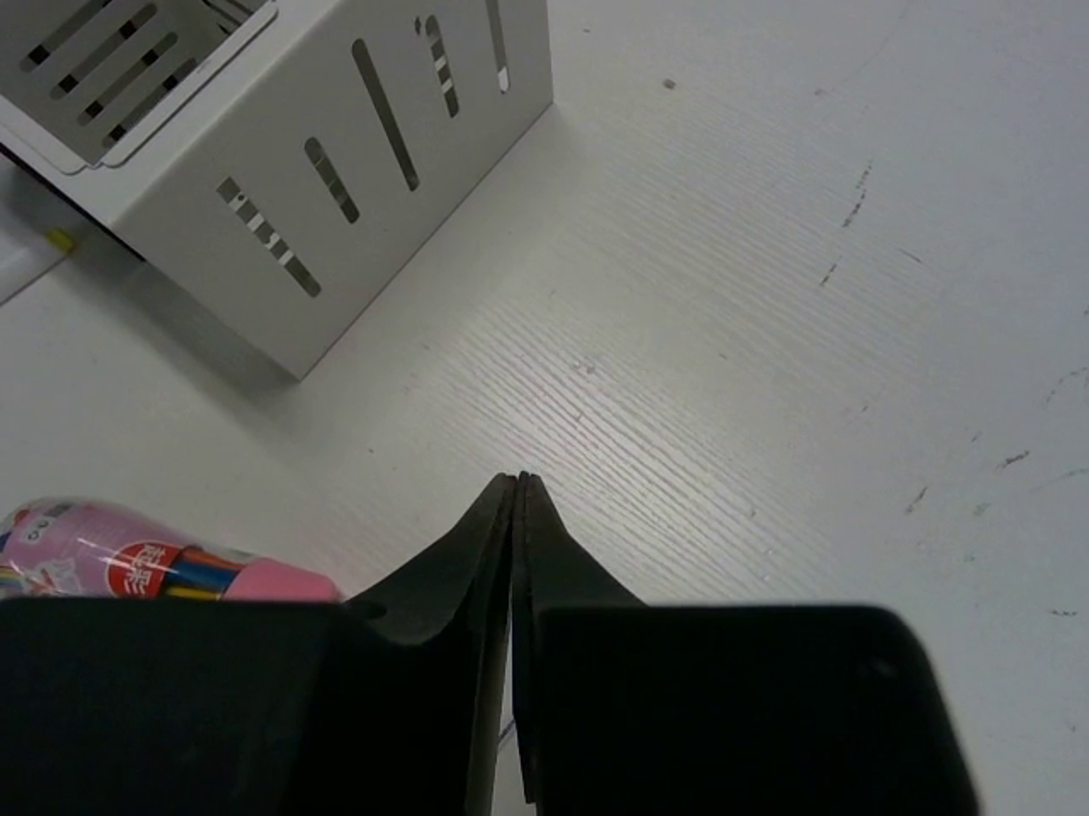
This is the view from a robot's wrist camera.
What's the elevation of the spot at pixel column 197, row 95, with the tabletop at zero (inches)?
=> 5.1
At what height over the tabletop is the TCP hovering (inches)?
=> 5.1
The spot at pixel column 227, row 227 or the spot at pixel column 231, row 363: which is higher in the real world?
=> spot at pixel column 227, row 227
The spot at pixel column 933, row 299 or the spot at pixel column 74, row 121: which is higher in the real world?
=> spot at pixel column 74, row 121
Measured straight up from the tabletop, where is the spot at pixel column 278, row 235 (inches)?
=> 3.1
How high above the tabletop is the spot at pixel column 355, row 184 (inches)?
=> 2.6
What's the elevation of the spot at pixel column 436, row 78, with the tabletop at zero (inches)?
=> 2.9
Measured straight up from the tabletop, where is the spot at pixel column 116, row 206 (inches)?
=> 5.1
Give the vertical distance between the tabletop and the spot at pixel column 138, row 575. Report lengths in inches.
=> 1.7
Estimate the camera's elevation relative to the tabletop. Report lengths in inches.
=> 10.8
